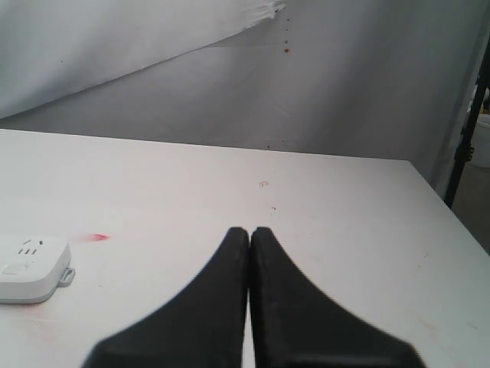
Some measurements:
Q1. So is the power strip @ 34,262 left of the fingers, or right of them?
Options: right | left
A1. left

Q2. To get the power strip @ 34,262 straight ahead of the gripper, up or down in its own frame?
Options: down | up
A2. down

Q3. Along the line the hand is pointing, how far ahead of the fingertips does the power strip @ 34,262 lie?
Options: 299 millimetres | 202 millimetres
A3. 202 millimetres

